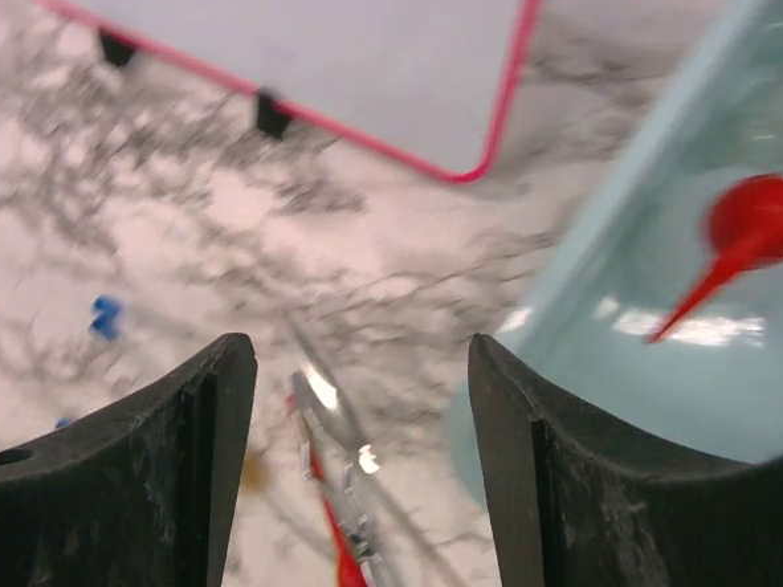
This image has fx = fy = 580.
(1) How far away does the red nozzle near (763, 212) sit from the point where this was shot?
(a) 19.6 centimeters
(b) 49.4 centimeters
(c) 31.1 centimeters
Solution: a
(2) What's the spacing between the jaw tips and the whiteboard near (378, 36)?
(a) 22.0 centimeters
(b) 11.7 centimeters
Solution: a
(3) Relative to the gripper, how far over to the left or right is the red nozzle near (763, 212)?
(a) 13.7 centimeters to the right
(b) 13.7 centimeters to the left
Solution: a
